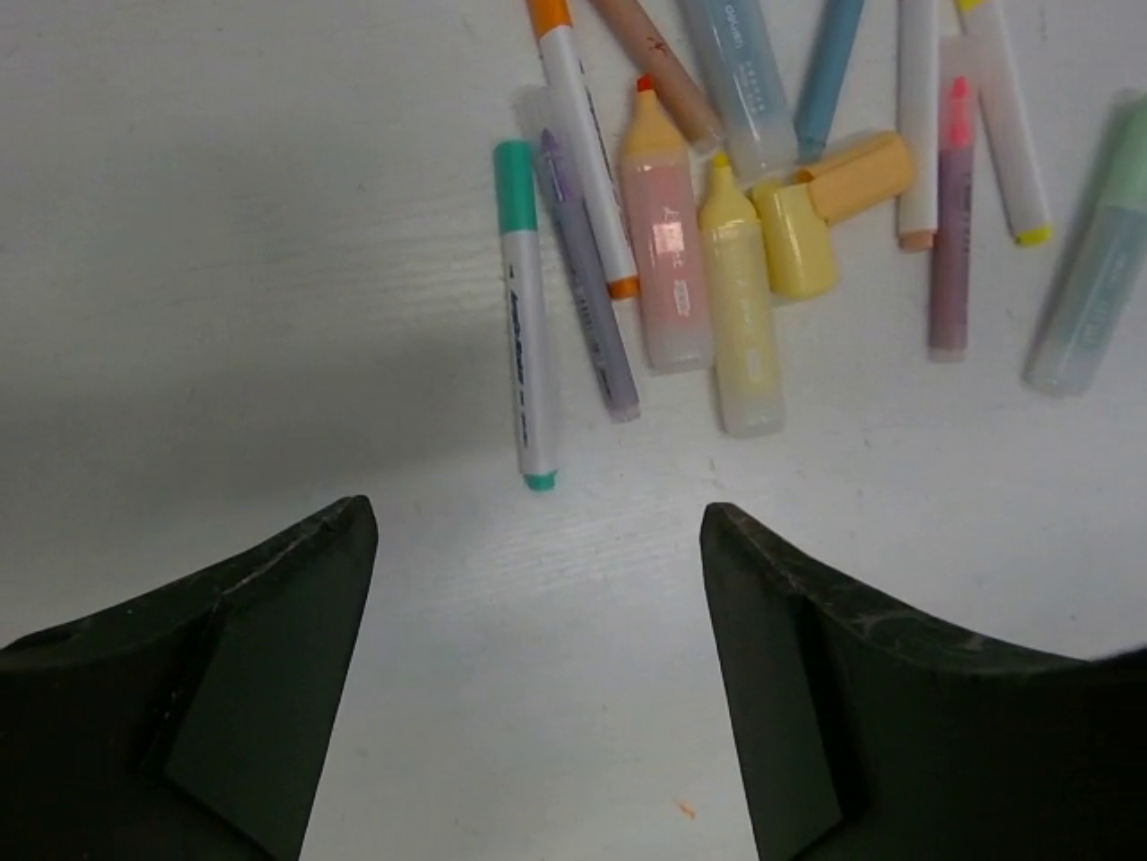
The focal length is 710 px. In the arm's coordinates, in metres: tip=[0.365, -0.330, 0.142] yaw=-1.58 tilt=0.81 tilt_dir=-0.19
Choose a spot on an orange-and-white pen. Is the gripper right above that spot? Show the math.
Orange-and-white pen: at (579, 124)
Where the gripper would land: (490, 454)
Offset right in the picture: about 0.030 m
Offset up in the picture: about 0.115 m
Picture right, in the arm's axes = (cos(yaw), sin(yaw)) = (cos(-1.58), sin(-1.58)) = (-0.009, -1.000)
Picture up, in the arm's axes = (-sin(yaw), cos(yaw)) = (1.000, -0.009)
Move = offset right * picture right + offset up * picture up = 0.030 * (-0.009, -1.000) + 0.115 * (1.000, -0.009) = (0.115, -0.031) m
New position = tip + move = (0.365, -0.330) + (0.115, -0.031) = (0.480, -0.361) m
Distance to move = sqrt(0.115^2 + (-0.031)^2) = 0.119 m
Lined up (within 0.02 m)? 0.119 >= 0.02, so no
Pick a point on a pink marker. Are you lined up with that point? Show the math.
Pink marker: at (957, 106)
Where the gripper would land: (490, 454)
Offset right in the picture: about 0.174 m
Offset up in the picture: about 0.130 m
Picture right, in the arm's axes = (cos(yaw), sin(yaw)) = (cos(-1.58), sin(-1.58)) = (-0.009, -1.000)
Picture up, in the arm's axes = (-sin(yaw), cos(yaw)) = (1.000, -0.009)
Move = offset right * picture right + offset up * picture up = 0.174 * (-0.009, -1.000) + 0.130 * (1.000, -0.009) = (0.128, -0.175) m
New position = tip + move = (0.365, -0.330) + (0.128, -0.175) = (0.493, -0.505) m
Distance to move = sqrt(0.128^2 + (-0.175)^2) = 0.217 m
Lined up (within 0.02 m)? 0.217 >= 0.02, so no
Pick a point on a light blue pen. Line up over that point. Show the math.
Light blue pen: at (830, 67)
Where the gripper would land: (490, 454)
Offset right in the picture: about 0.121 m
Offset up in the picture: about 0.139 m
Picture right, in the arm's axes = (cos(yaw), sin(yaw)) = (cos(-1.58), sin(-1.58)) = (-0.009, -1.000)
Picture up, in the arm's axes = (-sin(yaw), cos(yaw)) = (1.000, -0.009)
Move = offset right * picture right + offset up * picture up = 0.121 * (-0.009, -1.000) + 0.139 * (1.000, -0.009) = (0.138, -0.122) m
New position = tip + move = (0.365, -0.330) + (0.138, -0.122) = (0.503, -0.452) m
Distance to move = sqrt(0.138^2 + (-0.122)^2) = 0.184 m
Lined up to begin with (within 0.02 m)? 0.184 >= 0.02, so no
